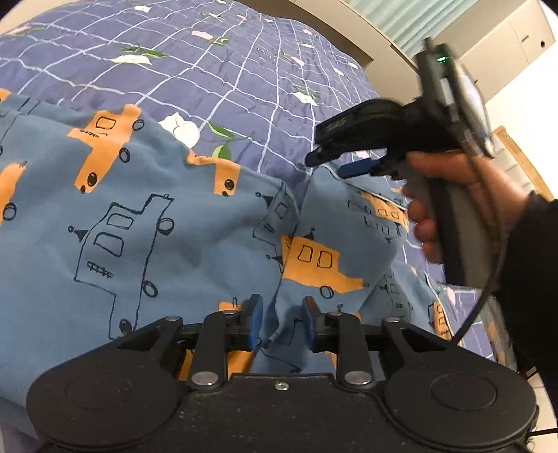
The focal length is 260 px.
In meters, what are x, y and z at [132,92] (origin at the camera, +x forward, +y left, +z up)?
(0.184, 0.140, 0.137)

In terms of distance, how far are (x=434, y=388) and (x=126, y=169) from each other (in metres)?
0.186

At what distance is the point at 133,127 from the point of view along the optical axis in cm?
15.9

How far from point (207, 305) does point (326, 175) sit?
0.654ft

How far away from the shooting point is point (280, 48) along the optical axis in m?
0.536

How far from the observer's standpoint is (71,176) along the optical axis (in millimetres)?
116

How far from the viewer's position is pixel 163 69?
0.228 meters

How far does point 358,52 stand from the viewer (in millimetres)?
1364

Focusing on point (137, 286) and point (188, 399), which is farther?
point (137, 286)

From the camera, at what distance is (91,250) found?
0.364 ft

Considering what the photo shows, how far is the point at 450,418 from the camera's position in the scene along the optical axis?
1.55 inches

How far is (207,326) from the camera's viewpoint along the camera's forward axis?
8.9 centimetres

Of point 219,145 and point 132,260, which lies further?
point 219,145

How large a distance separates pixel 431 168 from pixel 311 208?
114 millimetres

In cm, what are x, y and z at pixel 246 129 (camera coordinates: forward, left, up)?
(25.3, 3.8, 11.6)

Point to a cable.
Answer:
[488,292]

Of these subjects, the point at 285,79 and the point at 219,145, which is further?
the point at 285,79

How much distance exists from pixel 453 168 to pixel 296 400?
15.9cm
